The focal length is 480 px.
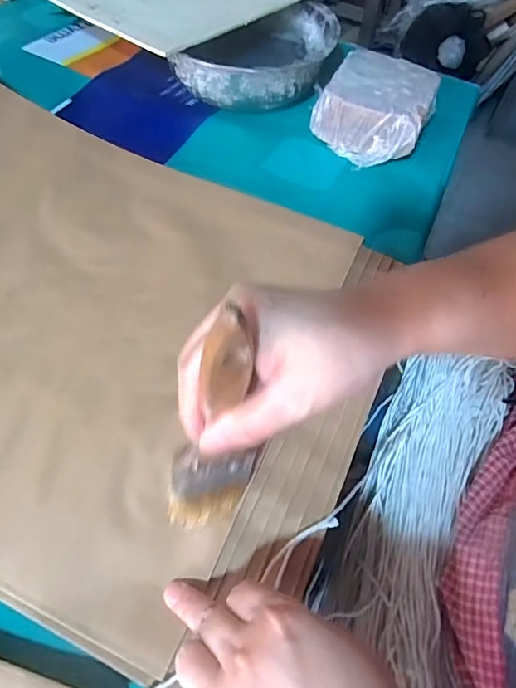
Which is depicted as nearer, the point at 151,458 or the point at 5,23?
the point at 151,458

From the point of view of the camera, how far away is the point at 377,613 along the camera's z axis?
38.3 cm

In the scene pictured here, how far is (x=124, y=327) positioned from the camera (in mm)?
384

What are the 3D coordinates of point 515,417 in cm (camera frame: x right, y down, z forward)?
(23.5, 6.5, 43.9)

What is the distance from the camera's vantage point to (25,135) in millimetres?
471

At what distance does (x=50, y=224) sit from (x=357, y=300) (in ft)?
1.032

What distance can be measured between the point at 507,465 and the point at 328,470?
16.4cm

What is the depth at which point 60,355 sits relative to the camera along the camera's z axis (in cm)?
36.6

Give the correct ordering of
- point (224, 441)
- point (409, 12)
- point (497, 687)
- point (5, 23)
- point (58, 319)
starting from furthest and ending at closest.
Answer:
1. point (409, 12)
2. point (5, 23)
3. point (58, 319)
4. point (497, 687)
5. point (224, 441)

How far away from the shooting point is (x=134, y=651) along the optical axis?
0.284 m

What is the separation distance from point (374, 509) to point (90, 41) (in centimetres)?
67.3

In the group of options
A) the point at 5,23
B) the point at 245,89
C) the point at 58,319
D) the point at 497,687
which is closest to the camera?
the point at 497,687

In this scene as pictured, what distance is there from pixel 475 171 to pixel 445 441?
142.1 centimetres

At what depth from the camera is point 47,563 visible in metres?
0.292

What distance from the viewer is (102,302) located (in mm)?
394

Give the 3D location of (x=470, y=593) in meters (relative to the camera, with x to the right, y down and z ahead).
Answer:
(0.145, 0.168, 0.341)

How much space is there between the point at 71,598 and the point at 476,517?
0.940 ft

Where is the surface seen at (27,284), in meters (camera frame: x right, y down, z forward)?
(-0.190, -0.051, 0.398)

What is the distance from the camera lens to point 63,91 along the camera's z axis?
573 mm

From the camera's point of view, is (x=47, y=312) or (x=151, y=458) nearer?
(x=151, y=458)

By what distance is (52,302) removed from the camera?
15.43 inches

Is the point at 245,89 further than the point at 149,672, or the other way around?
the point at 245,89

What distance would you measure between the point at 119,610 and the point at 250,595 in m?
0.086
